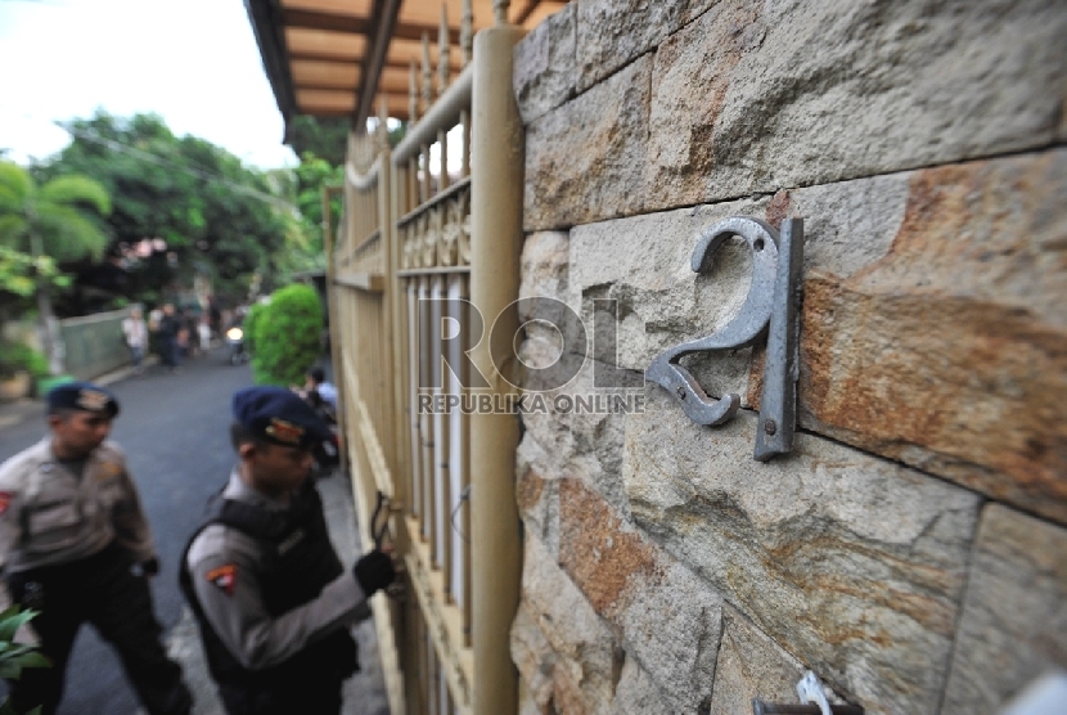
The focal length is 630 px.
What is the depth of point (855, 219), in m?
0.623
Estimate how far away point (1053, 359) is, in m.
0.536
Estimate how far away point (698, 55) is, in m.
0.731
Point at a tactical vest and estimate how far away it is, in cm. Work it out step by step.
Position in the image: (279, 589)
Endpoints: (274, 512), (282, 684)
Span in the image = sqrt((282 - 274)^2 + (684 - 512)^2) = 172 px
True span ≈ 47.0 cm
Distance from the camera = focal length * true span / span in the image = 630 * 47.0 / 172 = 172.2 cm
